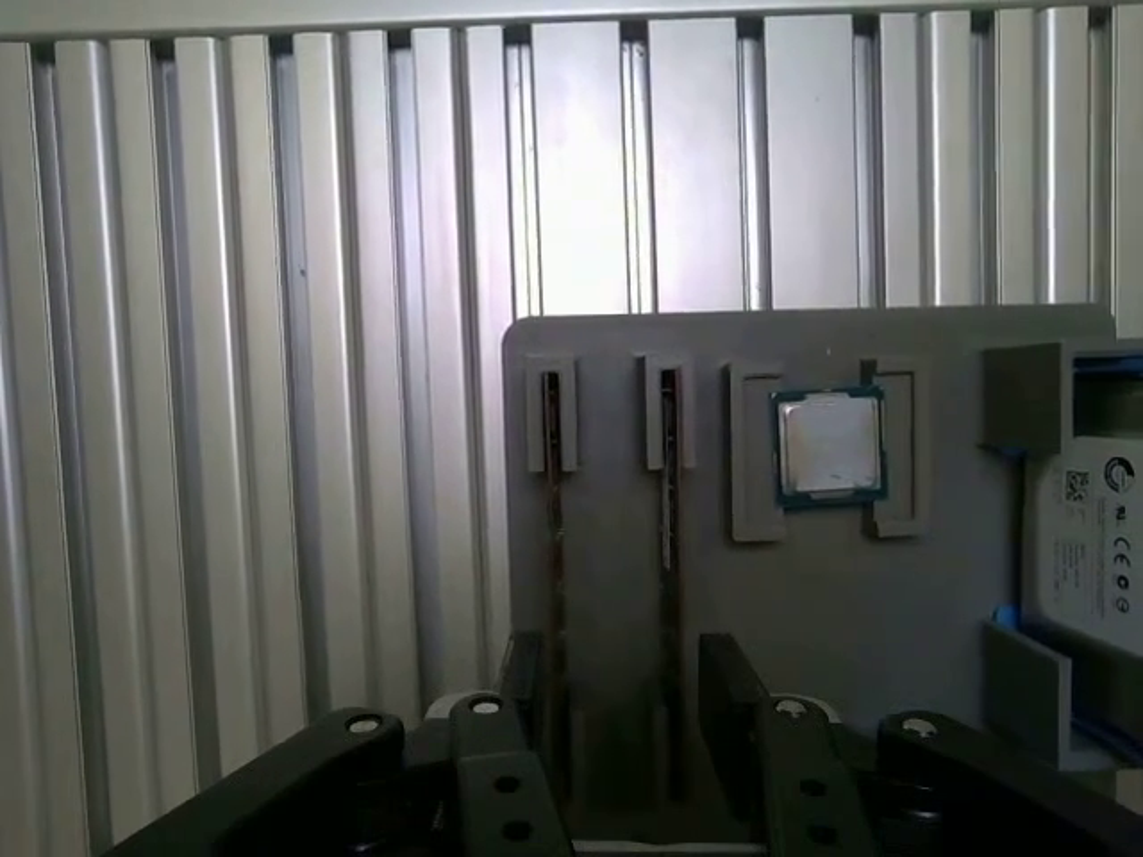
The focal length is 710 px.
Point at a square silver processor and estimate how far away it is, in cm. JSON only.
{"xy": [827, 429], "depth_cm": 22.5}
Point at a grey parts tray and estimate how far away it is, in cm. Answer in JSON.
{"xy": [854, 606], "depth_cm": 24.0}
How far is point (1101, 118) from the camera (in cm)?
23.9
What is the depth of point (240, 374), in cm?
24.3
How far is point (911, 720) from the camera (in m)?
0.109
